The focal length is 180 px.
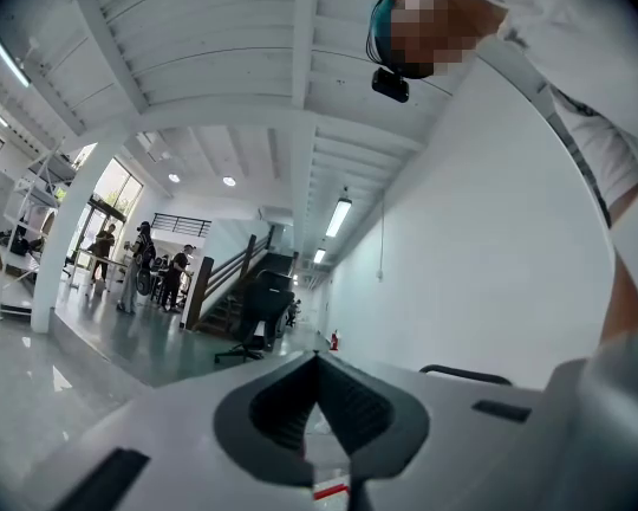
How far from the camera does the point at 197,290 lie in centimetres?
252.4

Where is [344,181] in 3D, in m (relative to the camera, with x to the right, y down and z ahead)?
(0.356, -1.042, 2.404)

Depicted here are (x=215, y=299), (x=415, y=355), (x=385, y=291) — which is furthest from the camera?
(x=215, y=299)

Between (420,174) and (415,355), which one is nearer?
(415,355)

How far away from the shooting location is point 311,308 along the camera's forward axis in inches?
157.16

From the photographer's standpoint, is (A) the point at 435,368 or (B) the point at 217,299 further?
(B) the point at 217,299

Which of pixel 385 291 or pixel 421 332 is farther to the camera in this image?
pixel 385 291

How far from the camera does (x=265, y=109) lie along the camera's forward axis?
4.300 ft

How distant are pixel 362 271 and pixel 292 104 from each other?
2336 mm

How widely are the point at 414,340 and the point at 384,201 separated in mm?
1817

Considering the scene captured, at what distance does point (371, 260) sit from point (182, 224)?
15.886 feet

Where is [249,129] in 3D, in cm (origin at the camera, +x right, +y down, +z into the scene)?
(-107.6, -198.5, 238.6)

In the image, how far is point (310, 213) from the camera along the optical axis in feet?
10.86

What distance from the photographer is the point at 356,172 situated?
2187 millimetres

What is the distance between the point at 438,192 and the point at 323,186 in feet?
5.61

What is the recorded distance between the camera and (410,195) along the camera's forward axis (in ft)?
5.49

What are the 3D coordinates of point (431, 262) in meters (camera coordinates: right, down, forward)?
(0.842, 0.043, 1.202)

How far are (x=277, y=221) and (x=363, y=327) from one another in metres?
3.13

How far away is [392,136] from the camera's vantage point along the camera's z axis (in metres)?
1.43

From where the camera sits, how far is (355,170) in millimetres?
2181

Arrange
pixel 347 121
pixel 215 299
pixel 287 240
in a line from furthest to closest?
1. pixel 287 240
2. pixel 215 299
3. pixel 347 121

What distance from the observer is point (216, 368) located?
4.441ft

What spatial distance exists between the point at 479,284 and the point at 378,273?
1341 millimetres
